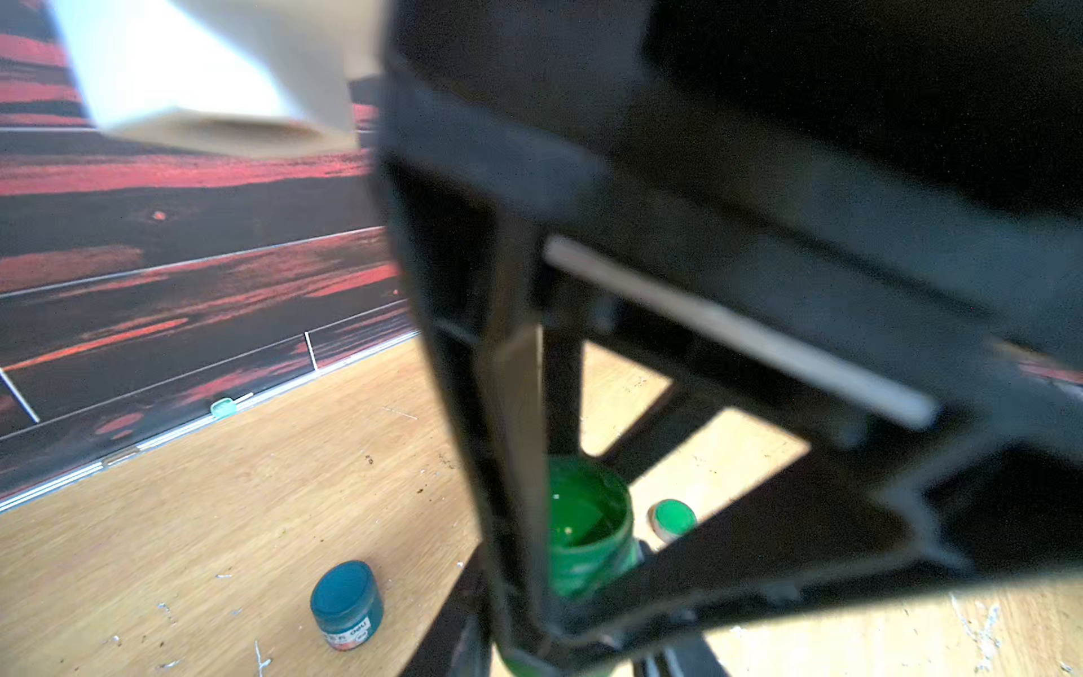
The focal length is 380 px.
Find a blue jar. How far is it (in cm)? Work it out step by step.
Pixel: (347, 605)
Edges: (330, 570), (365, 640)
Span in pixels = sqrt((365 - 330)^2 + (640 - 570)^2) = 78 px
True span ≈ 4.4 cm
Depth = focal length * true span / span in pixels = 380 * 4.4 / 78 = 21.4 cm
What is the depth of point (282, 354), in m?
0.47
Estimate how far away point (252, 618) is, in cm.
24.0
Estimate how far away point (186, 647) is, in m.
0.23
